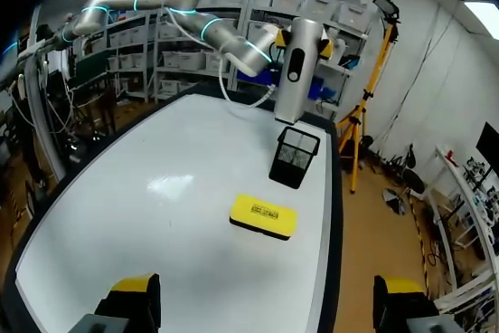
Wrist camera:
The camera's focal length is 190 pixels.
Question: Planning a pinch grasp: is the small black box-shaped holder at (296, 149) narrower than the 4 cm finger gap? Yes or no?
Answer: No

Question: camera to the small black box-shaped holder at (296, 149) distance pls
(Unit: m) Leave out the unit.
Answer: 0.346

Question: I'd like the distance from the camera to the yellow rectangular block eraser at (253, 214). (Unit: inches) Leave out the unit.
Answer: 12.2

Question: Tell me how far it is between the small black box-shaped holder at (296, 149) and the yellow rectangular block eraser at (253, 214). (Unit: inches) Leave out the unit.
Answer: 5.7

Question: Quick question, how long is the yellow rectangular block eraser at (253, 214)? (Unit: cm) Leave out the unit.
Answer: 10.7

